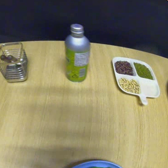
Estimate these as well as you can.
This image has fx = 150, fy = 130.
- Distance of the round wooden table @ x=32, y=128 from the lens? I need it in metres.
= 0.366
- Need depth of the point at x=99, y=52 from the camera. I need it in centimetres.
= 59.7
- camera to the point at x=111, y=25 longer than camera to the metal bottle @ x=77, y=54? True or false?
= True.
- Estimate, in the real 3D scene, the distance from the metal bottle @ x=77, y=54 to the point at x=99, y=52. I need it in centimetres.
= 24.5
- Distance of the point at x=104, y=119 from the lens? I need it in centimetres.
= 41.3
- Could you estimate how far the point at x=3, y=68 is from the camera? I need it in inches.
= 15.7
